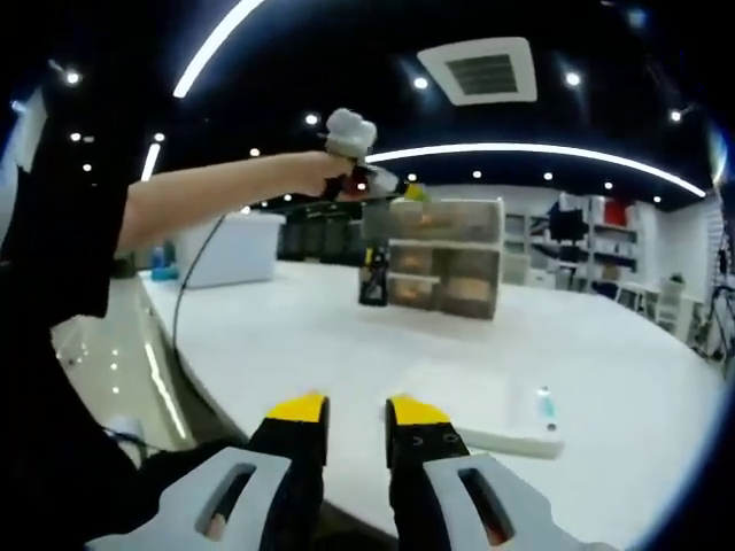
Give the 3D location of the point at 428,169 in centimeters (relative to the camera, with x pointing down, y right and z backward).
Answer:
(-259.0, 152.1, -490.0)

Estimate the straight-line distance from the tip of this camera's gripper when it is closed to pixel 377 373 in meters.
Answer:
0.123

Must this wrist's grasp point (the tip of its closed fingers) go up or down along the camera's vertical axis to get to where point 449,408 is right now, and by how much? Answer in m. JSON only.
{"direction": "down", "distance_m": 0.039}

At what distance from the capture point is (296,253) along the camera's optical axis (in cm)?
635.4

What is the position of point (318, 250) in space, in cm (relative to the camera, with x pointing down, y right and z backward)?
(-84.4, -107.4, -604.4)

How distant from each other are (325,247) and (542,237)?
16.375 ft

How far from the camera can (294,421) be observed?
0.264 ft

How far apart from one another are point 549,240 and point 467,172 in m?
2.265

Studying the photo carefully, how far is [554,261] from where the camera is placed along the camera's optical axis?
3.687 metres

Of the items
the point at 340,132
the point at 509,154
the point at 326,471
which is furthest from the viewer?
the point at 509,154

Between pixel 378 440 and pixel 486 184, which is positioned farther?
pixel 486 184

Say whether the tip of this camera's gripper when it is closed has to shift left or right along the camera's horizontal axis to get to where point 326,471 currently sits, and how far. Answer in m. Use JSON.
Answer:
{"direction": "left", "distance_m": 0.032}

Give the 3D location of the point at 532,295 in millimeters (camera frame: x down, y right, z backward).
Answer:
(40, 607, -711)

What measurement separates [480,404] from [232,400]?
0.207 meters

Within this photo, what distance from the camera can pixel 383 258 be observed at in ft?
1.843

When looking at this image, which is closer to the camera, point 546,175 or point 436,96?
point 436,96

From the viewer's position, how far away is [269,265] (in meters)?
0.870

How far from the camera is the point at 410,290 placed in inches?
19.31

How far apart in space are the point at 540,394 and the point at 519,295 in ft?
2.264

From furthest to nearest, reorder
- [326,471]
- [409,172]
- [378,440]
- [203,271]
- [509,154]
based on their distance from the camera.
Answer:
[409,172]
[509,154]
[203,271]
[378,440]
[326,471]

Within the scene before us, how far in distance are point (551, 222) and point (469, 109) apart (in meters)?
1.809

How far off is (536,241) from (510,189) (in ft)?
4.216

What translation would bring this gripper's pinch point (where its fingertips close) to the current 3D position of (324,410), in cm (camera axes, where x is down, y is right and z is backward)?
(-0.1, -2.7, 3.4)

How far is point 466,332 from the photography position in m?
0.366

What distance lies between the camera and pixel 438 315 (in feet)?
1.516

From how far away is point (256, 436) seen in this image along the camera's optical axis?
66 mm

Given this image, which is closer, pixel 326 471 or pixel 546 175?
pixel 326 471
